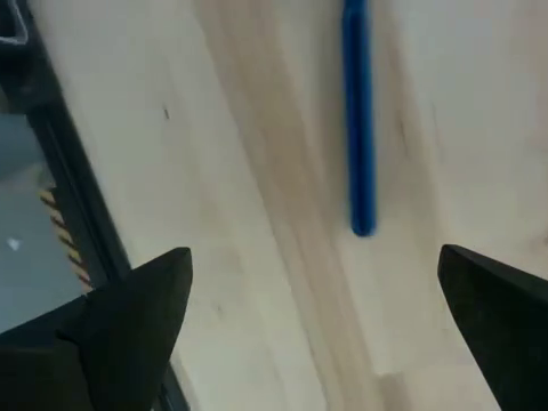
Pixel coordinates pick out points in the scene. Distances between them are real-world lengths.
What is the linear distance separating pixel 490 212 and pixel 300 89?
9.2 cm

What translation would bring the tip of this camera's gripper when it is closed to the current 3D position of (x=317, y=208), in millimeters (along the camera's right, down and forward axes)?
(4, -17, 50)

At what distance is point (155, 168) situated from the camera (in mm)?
166

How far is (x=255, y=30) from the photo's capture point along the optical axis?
14.6 centimetres

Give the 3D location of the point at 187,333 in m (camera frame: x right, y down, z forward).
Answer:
(-0.042, 0.063, 0.185)

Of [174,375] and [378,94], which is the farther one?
[174,375]

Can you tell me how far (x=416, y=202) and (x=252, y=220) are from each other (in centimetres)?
7.0

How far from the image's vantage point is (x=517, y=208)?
14.6cm

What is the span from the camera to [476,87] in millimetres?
138

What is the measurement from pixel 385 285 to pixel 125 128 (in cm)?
13.3

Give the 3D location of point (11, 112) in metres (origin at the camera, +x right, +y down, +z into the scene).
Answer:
(-0.116, -0.041, 0.169)

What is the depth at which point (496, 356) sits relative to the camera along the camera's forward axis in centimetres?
8.3

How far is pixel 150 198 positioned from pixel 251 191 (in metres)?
0.047

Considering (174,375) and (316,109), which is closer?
(316,109)

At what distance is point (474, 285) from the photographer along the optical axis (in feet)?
0.293

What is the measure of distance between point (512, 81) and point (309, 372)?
153 mm

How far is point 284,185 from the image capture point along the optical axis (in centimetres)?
15.8

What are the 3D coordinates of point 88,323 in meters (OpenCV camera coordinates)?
(-0.032, 0.020, 0.064)

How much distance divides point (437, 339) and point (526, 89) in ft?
0.363

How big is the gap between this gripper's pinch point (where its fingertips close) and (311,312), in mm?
70

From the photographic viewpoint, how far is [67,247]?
0.182 m

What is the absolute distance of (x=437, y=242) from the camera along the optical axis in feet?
0.506

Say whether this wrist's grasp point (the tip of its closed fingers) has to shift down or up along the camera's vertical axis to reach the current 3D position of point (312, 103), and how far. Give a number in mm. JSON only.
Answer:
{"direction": "up", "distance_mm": 59}

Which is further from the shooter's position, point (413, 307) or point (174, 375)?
point (174, 375)

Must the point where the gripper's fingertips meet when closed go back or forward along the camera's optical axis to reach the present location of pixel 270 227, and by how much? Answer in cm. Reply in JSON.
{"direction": "forward", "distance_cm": 5.5}
